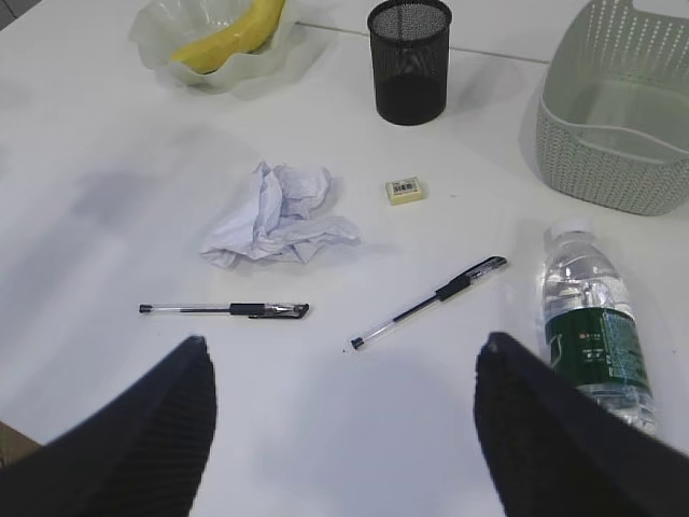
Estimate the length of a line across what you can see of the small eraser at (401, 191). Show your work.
True size ≈ 3.1 cm
Edges: (388, 194), (420, 188)
Apparent size = √((420 − 388)² + (194 − 188)²) = 33 px
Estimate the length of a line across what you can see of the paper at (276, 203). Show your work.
True size ≈ 9.0 cm
Edges: (274, 167), (281, 260)
Apparent size = √((281 − 274)² + (260 − 167)²) = 93 px
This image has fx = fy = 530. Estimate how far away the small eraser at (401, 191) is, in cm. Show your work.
Depth = focal length × true size ÷ apparent size = 530 × 3.1 ÷ 33 = 49.8 cm
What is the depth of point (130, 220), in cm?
54.7
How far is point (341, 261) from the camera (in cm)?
48.3
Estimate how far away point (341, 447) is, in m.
0.383
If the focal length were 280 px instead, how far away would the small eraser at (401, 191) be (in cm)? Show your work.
Depth = focal length × true size ÷ apparent size = 280 × 3.1 ÷ 33 = 26.3 cm
